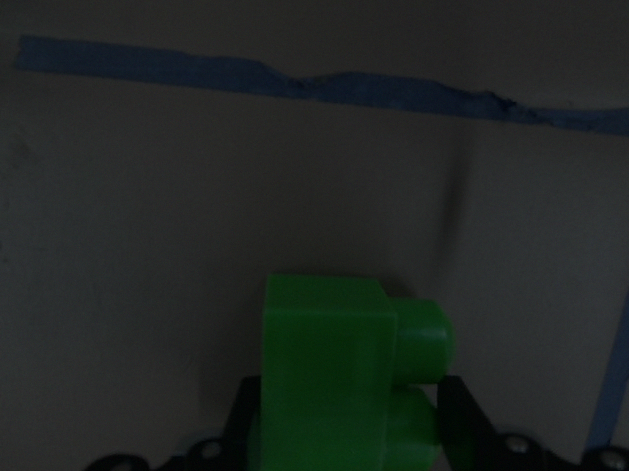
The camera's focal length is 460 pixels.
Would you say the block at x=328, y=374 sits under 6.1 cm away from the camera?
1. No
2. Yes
1
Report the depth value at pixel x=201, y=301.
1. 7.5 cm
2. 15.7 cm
2
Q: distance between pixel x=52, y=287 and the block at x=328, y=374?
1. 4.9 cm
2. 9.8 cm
2
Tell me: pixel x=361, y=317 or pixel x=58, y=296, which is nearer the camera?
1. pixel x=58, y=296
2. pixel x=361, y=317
2
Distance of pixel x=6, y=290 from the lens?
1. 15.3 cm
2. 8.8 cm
1
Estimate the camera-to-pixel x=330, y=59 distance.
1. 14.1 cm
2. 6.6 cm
1
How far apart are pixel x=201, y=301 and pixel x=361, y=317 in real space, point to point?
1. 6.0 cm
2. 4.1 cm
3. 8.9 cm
1
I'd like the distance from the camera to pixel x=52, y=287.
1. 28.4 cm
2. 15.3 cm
2
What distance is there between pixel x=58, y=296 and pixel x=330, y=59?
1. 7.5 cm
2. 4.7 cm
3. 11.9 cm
3
